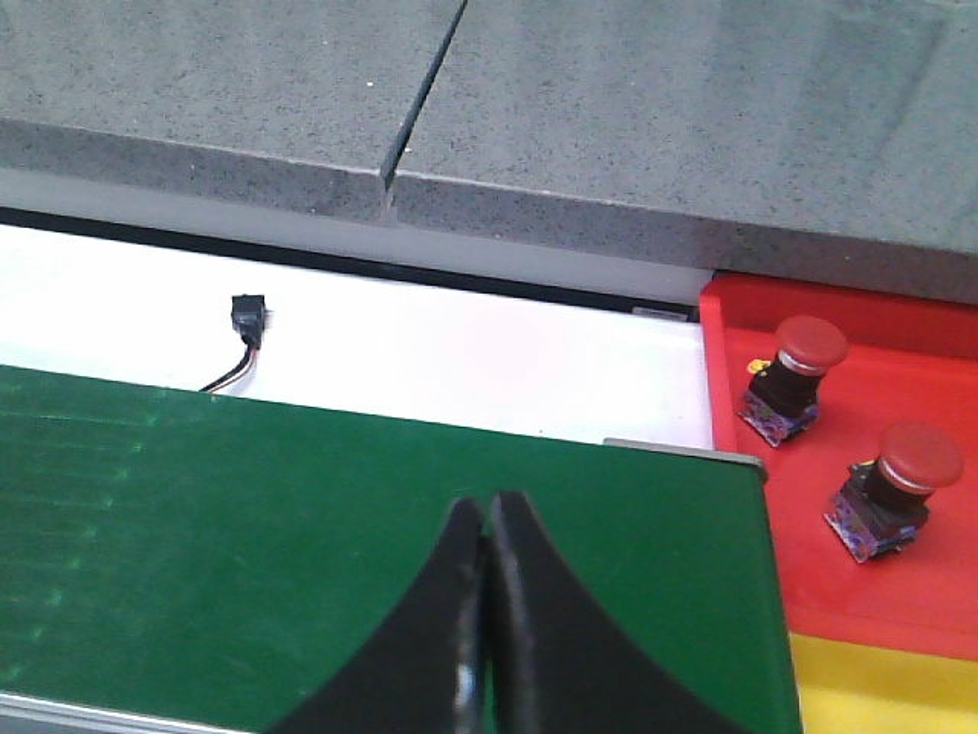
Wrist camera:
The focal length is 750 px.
Horizontally speaking, is the red button at (813,343) right of the tool tip?
yes

If we only count the gripper's forward direction, how far is the red button at (813,343) from the fingertips?
28.9 centimeters

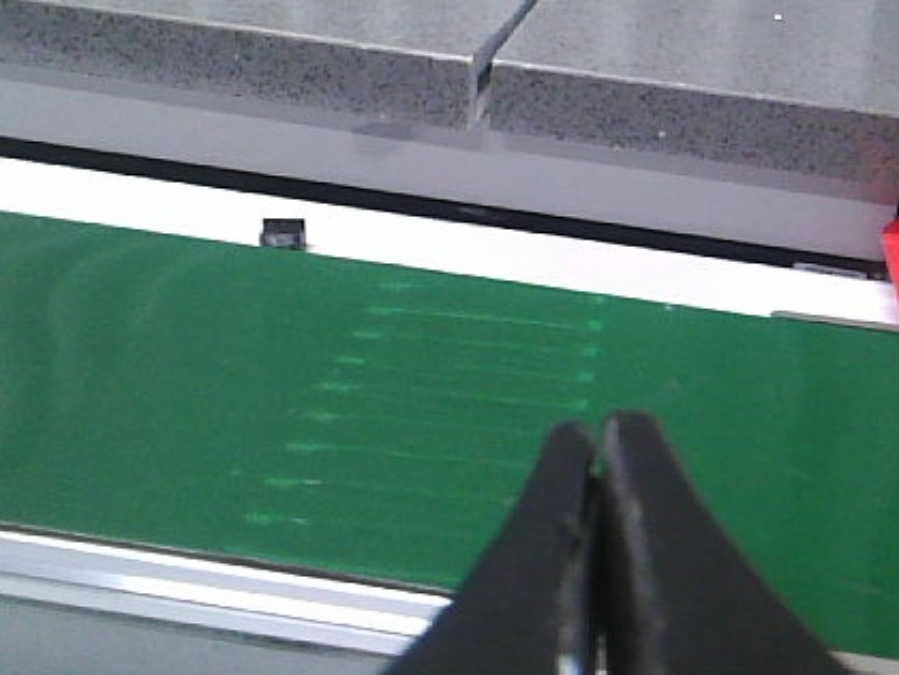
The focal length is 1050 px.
Horizontally speaking, is the green conveyor belt right of the tool tip?
no

If we only count the gripper's forward direction, how far is the green conveyor belt from the fingertips?
17.2 centimeters

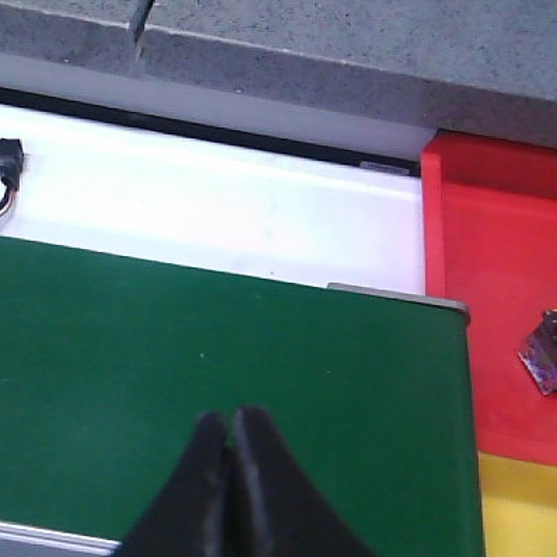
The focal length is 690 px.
Horizontally speaking, is the yellow tray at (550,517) right of the tool tip?
yes

If we only count the gripper's forward direction, how far is the yellow tray from the fingertips?
21.2 centimeters

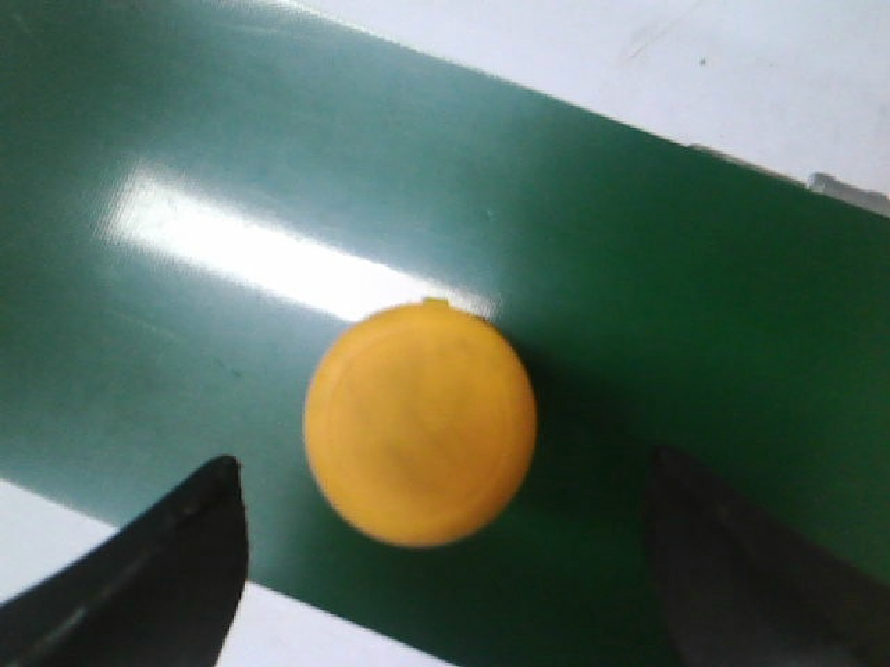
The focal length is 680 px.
If we only count the gripper's forward direction, how far is the yellow button from the fingertips?
1.7 centimeters

